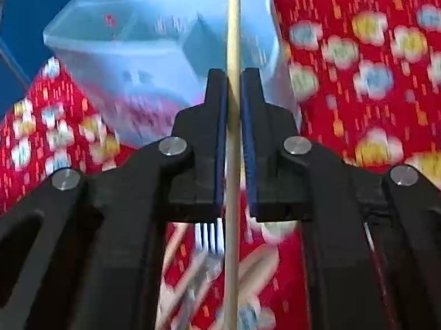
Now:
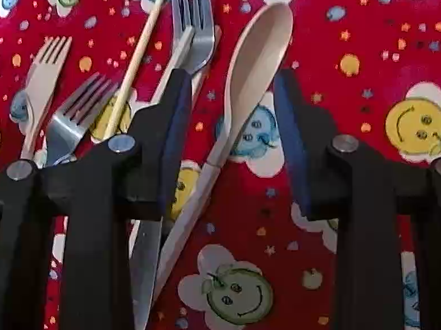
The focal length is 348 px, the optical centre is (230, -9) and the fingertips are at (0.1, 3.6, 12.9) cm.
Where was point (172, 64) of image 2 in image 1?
[190, 272]
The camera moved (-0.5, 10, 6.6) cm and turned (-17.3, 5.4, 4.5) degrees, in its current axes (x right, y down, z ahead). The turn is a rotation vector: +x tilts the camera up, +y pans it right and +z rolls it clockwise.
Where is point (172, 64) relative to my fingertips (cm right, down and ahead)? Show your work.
In image 1: (190, 272)
Lens distortion: too large to triangulate
Depth ≈ 16.4 cm
Right of the camera = (x - centre x) · depth / focal length = (172 - 230) · 16.4 / 348 = -2.7 cm
Down from the camera = (y - centre y) · depth / focal length = (64 - (-9)) · 16.4 / 348 = 3.4 cm
Offset = (right, down, depth) - fingertips = (-2.7, 3.4, 16.4) - (0.1, 3.6, 12.9) = (-2.8, -0.2, 3.5) cm
Between the fingers? no
